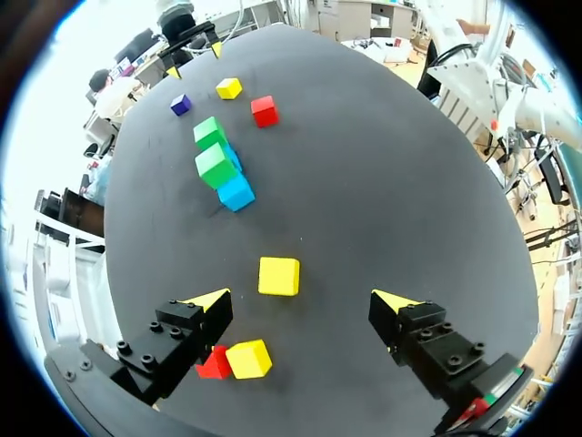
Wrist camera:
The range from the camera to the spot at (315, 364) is 15.2 cm.
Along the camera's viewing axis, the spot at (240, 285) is 18.5 cm out.
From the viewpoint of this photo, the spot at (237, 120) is 25.5 cm away.
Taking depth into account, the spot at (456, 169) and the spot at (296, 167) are 21.8 cm apart.
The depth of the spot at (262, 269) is 16.1 cm.
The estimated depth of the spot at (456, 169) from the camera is 18.6 cm.
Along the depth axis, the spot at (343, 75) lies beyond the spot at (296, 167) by 4.6 cm.
